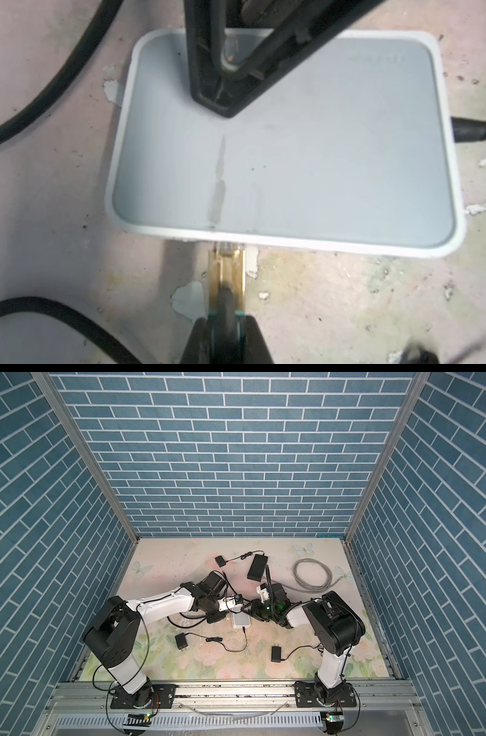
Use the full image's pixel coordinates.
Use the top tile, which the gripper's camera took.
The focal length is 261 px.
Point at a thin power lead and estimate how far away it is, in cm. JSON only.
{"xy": [478, 130], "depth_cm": 10.5}
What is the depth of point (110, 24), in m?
0.119
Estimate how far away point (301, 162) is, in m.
0.095
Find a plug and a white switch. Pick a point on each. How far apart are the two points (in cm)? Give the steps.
Plug: pixel (226, 273), depth ~ 9.2 cm
White switch: pixel (284, 148), depth ~ 9.6 cm
Difference across the image ~ 4.7 cm
Depth difference = 9.6 - 9.2 = 0.4 cm
Straight-line distance = sqrt(difference across the image**2 + depth difference**2) = sqrt(4.7**2 + 0.4**2) = 4.7 cm
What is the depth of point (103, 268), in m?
0.131
